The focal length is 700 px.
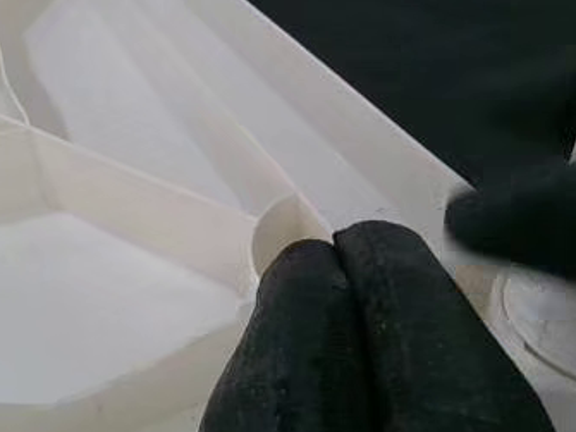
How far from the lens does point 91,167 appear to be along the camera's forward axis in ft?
0.698

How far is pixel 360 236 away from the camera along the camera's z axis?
8.9 cm

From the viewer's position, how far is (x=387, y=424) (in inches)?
2.49

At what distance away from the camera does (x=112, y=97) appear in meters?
0.289

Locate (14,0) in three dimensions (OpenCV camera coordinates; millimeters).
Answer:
(-139, -109, 348)

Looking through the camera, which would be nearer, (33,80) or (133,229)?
(133,229)

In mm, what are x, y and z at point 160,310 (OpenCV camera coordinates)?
(-36, 26, 200)

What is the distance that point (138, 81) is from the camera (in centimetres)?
30.0

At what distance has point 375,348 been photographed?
0.071 metres

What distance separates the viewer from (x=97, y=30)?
1.120ft

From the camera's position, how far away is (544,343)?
16.0cm

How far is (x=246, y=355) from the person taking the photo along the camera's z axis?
0.072 m

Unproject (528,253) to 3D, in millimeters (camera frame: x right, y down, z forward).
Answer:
(42, 6, 122)

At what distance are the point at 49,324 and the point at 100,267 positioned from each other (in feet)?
0.081

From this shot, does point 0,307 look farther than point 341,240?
Yes

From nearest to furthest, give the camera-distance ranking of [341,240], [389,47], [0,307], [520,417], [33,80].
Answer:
1. [520,417]
2. [341,240]
3. [0,307]
4. [33,80]
5. [389,47]

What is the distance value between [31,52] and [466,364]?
11.76 inches

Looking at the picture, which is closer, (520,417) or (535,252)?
(520,417)

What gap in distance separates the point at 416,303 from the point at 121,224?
0.524ft

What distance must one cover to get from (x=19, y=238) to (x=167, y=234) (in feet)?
0.160

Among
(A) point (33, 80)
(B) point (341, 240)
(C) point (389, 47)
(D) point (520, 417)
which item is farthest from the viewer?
(C) point (389, 47)

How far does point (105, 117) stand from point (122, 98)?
0.051 ft

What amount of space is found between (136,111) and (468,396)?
0.781 ft
